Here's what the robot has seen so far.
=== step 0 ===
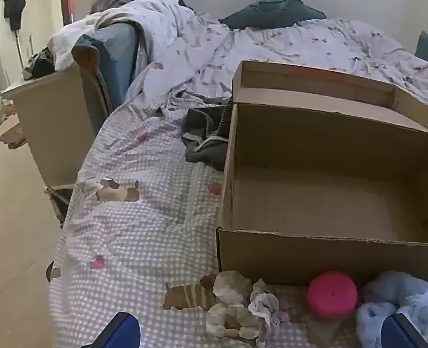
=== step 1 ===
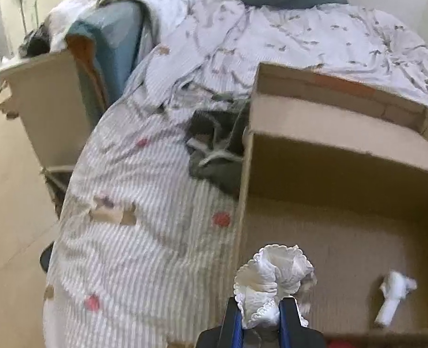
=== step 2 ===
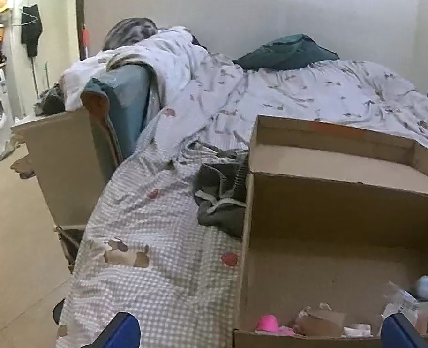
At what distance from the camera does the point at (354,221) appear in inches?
13.1

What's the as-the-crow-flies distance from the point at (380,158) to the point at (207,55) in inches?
48.2

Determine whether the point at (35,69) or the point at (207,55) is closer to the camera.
point at (207,55)

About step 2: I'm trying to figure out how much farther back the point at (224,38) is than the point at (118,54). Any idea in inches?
33.2

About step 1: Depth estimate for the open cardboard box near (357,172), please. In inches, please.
11.6

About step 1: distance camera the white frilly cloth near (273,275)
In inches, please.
4.4

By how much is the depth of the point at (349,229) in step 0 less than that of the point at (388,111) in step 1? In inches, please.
3.2

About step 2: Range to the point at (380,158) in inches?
17.7

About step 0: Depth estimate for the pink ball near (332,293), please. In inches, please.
9.0

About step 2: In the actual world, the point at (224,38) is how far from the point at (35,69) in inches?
95.9

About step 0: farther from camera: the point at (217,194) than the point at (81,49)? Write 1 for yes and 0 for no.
0

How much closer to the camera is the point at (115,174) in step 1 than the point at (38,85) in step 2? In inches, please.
94.7

